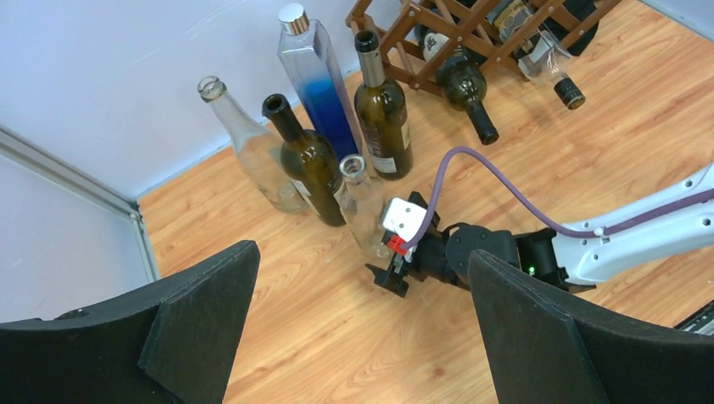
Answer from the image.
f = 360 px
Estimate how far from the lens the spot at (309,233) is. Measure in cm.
65.6

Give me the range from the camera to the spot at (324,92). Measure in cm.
52.4

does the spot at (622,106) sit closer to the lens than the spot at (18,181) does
no

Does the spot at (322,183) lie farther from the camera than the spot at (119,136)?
no

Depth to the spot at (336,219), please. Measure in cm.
62.1

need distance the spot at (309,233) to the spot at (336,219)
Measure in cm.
6.8

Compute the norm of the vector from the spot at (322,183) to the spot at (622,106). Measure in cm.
56.1

